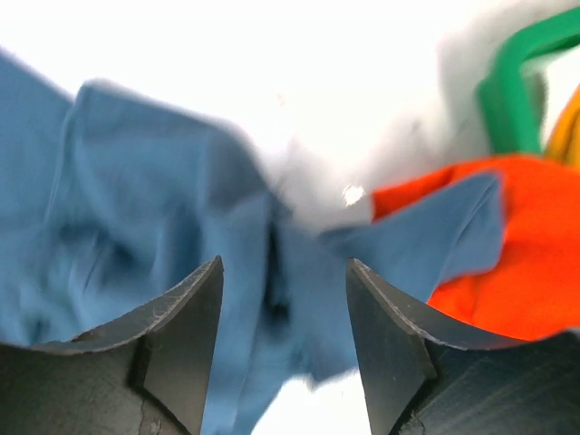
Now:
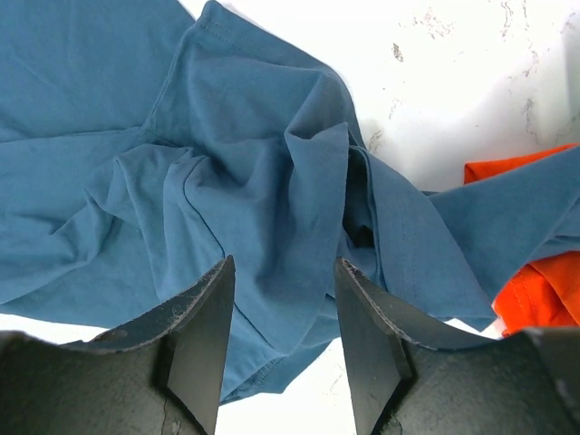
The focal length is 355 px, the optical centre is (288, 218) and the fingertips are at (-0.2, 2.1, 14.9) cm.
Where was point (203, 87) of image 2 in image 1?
[96, 168]
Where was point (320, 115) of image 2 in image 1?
[223, 177]
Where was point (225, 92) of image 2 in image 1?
[119, 171]
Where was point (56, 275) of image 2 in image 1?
out of view
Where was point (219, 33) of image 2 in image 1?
[101, 113]
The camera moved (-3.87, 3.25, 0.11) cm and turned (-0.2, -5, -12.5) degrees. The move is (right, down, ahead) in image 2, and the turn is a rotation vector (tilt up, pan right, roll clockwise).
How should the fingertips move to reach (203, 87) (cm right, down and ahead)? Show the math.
Same point in image 1: (96, 168)
Lens distortion: small
Without the rotation = (96, 168) rotated by (0.2, 5, 12.5) degrees = (149, 133)
Shift in x = 149 - 203 = -54 px
Pixels from centre = 149 - 288 = -139 px
Depth = (focal length · move right - pixels from centre · move ahead) / shift = (355 · (-3.87) - (-139) · 0.11) / (-54) = (-1373.85 - (-15.29)) / (-54) = -1358.56 / (-54) = 25.2 cm
Right of the camera = (x - centre x) · depth / focal length = (203 - 288) · 25.2 / 355 = -6.0 cm
Down from the camera = (y - centre y) · depth / focal length = (87 - 218) · 25.2 / 355 = -9.3 cm
Offset = (right, down, depth) - fingertips = (-6.0, -9.3, 25.2) - (-0.2, 2.1, 14.9) = (-5.8, -11.4, 10.3) cm
Between the fingers? no
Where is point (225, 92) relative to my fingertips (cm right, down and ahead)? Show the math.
Same point in image 1: (119, 171)
Lens distortion: small
Without the rotation = (119, 171) rotated by (0.2, 5, 12.5) degrees = (169, 140)
Shift in x = 169 - 225 = -56 px
Pixels from centre = 169 - 288 = -119 px
Depth = (focal length · move right - pixels from centre · move ahead) / shift = (355 · (-3.87) - (-119) · 0.11) / (-56) = (-1373.85 - (-13.09)) / (-56) = -1360.76 / (-56) = 24.3 cm
Right of the camera = (x - centre x) · depth / focal length = (225 - 288) · 24.3 / 355 = -4.3 cm
Down from the camera = (y - centre y) · depth / focal length = (92 - 218) · 24.3 / 355 = -8.6 cm
Offset = (right, down, depth) - fingertips = (-4.3, -8.6, 24.3) - (-0.2, 2.1, 14.9) = (-4.1, -10.7, 9.4) cm
Between the fingers? no
